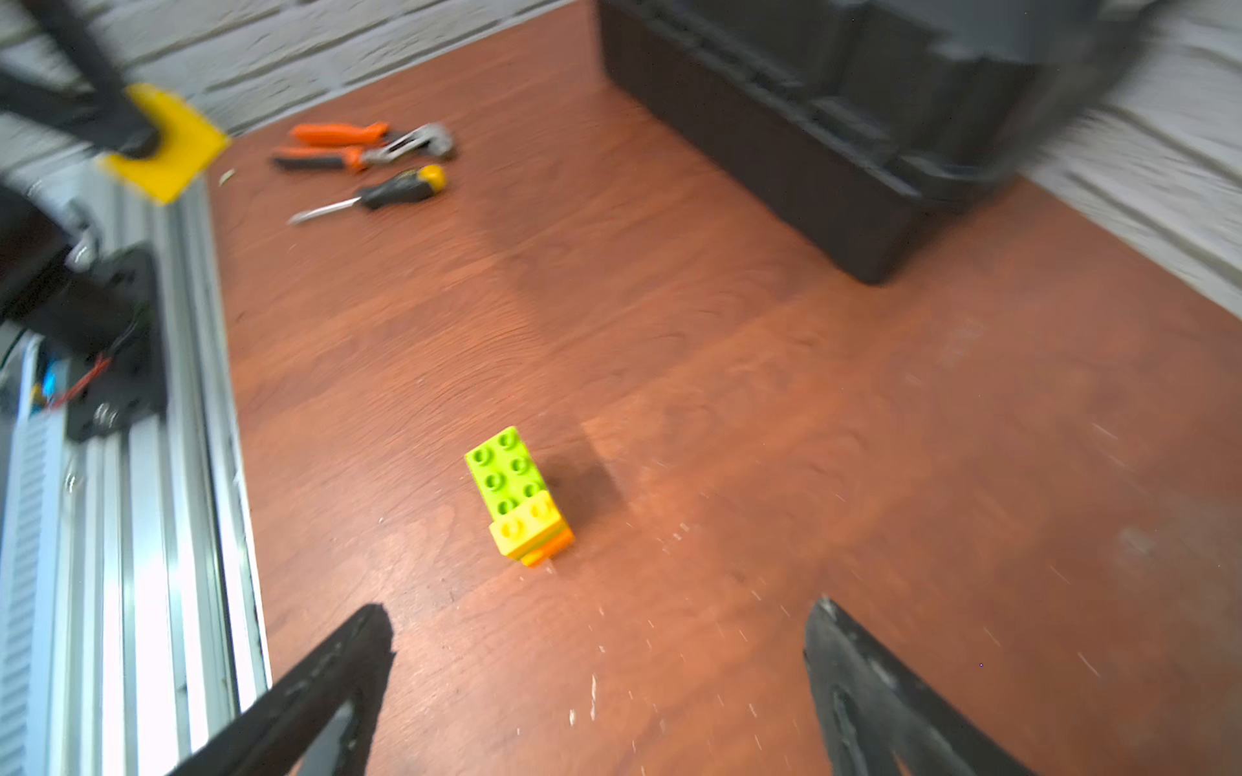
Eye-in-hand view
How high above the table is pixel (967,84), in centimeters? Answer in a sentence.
Its height is 13.9 centimeters.
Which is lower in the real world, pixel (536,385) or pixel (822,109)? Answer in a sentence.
It's pixel (536,385).
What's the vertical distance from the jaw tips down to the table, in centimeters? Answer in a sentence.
I'd estimate 18.8 centimeters.
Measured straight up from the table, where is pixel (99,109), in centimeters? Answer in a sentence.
Its height is 22.0 centimeters.
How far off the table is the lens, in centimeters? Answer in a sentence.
The camera is at 29.6 centimeters.
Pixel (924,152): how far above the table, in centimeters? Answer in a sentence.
It's 10.1 centimeters up.
